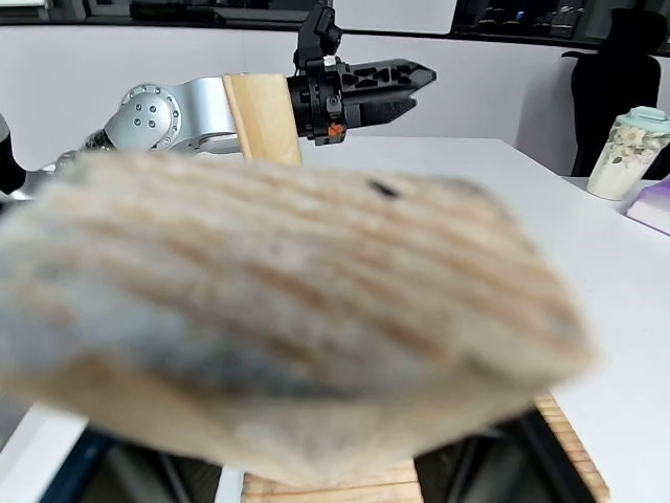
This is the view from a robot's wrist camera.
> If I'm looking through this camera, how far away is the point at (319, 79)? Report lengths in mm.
263 mm
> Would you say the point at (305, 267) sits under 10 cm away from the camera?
Yes
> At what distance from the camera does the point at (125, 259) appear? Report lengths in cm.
7.5 cm
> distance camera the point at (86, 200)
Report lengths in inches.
3.5 in
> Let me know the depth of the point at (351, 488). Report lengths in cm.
17.4 cm
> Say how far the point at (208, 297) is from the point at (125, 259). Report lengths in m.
0.023 m
